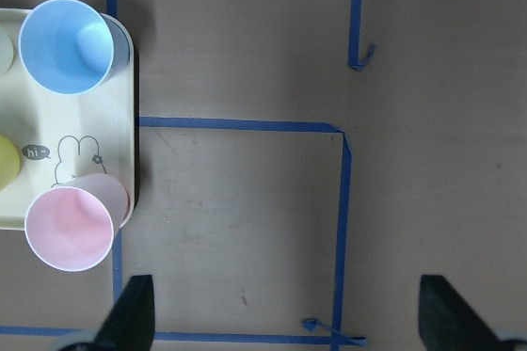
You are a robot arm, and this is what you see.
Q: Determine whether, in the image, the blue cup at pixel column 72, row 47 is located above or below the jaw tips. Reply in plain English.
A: In the image, the blue cup at pixel column 72, row 47 is above the jaw tips.
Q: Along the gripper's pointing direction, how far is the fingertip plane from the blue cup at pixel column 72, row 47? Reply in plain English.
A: Looking down the gripper's axis, the fingertips are behind the blue cup at pixel column 72, row 47 by 27.6 centimetres.
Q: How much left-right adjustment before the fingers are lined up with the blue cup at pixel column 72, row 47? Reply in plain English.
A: The left-right offset of the blue cup at pixel column 72, row 47 with respect to the end effector is 19.3 centimetres left.
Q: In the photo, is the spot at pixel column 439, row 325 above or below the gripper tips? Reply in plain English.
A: The spot at pixel column 439, row 325 appears below the gripper tips in the photo.
